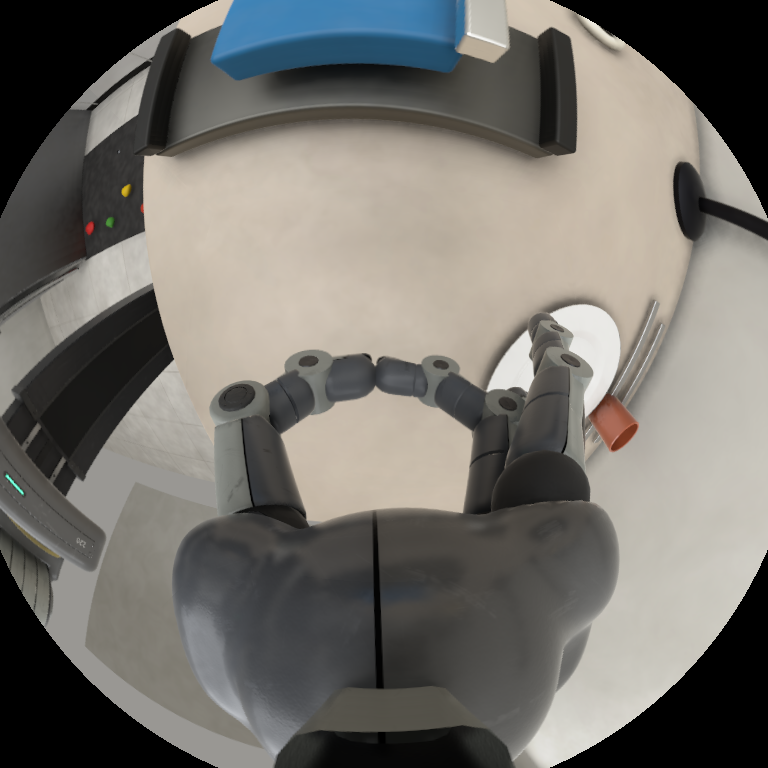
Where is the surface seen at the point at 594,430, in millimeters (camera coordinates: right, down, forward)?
(456, 101, 406)

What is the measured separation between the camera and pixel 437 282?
23.7 centimetres

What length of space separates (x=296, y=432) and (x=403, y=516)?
355mm

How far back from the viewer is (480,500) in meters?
0.072

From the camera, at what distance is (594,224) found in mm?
180

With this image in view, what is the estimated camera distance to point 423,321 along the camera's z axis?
0.263 m

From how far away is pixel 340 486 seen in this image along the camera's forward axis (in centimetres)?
45.7

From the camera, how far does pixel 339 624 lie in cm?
1.8

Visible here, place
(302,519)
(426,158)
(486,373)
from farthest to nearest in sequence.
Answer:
1. (486,373)
2. (426,158)
3. (302,519)

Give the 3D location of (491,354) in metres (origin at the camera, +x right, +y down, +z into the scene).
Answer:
(0.132, -0.036, 0.290)

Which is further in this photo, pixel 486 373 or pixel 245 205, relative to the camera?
pixel 486 373

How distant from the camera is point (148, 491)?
2099mm

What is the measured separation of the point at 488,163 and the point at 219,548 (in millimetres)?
299

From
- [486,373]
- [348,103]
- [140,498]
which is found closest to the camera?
[348,103]

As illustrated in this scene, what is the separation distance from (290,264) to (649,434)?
0.673 m

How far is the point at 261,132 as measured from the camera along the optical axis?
0.130m

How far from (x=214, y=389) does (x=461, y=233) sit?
1.207 ft

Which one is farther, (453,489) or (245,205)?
(453,489)

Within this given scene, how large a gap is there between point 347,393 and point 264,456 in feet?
0.194

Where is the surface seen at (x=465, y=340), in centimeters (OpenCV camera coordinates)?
(9.4, -5.0, 27.8)

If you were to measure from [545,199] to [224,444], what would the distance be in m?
0.326

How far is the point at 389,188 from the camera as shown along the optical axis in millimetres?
179

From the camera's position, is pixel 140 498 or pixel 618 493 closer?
pixel 618 493
